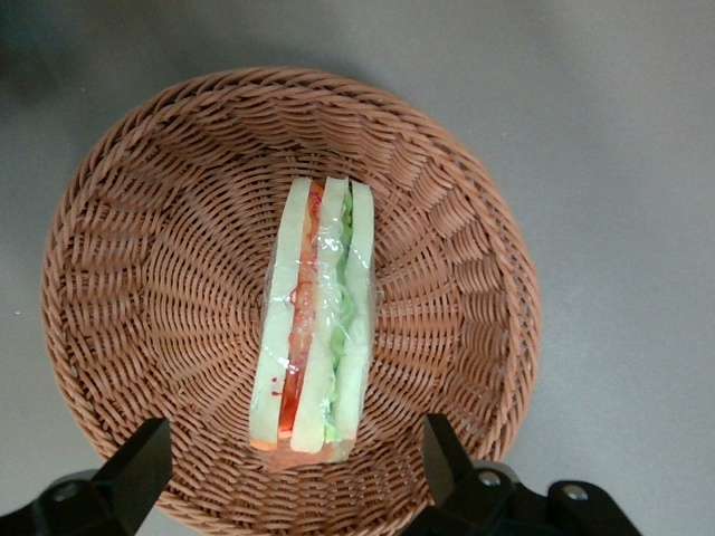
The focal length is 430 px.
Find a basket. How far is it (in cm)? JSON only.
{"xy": [123, 256], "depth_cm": 28.3}
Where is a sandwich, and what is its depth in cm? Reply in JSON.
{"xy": [318, 318], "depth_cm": 20.1}
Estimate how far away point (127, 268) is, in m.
0.288
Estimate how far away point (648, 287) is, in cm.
27.6
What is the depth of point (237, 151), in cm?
27.0
